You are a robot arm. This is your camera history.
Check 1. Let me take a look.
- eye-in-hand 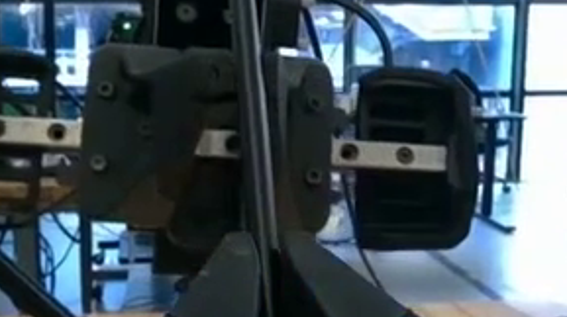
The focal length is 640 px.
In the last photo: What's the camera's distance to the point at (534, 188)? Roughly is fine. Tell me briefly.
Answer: Approximately 191 inches.
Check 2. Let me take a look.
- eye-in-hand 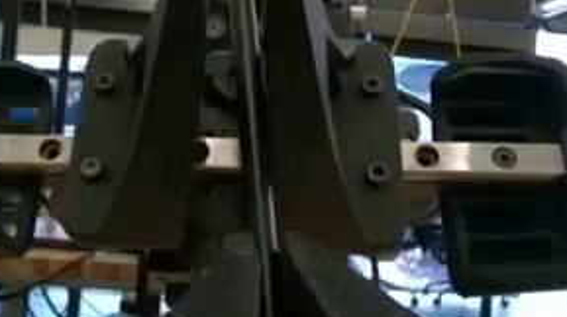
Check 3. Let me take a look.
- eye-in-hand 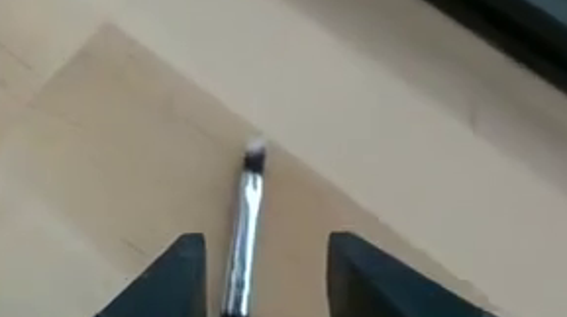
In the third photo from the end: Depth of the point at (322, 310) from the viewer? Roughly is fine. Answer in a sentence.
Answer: The depth is 3 inches.
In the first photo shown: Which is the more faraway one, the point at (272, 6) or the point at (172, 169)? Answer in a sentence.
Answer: The point at (272, 6) is further.
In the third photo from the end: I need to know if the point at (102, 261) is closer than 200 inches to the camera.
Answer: Yep.
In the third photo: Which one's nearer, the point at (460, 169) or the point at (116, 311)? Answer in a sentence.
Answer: The nearer one is the point at (116, 311).
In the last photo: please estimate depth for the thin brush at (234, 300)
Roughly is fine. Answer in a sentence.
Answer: The camera is 5 inches from the thin brush at (234, 300).
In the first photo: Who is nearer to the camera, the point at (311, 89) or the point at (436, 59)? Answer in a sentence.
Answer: That's the point at (311, 89).
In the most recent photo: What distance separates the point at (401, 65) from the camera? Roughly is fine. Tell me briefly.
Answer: Looks like 6 inches.
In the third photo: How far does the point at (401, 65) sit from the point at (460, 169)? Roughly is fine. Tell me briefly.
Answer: approx 1 inch
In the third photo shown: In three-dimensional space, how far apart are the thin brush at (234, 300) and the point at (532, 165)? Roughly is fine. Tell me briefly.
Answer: Straight line: 3 inches.
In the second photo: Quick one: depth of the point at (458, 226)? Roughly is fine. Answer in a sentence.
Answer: Its depth is about 7 inches.
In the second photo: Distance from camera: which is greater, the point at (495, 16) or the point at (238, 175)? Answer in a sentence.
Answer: It's the point at (495, 16).
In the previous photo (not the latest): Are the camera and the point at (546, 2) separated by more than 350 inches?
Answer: Nope.
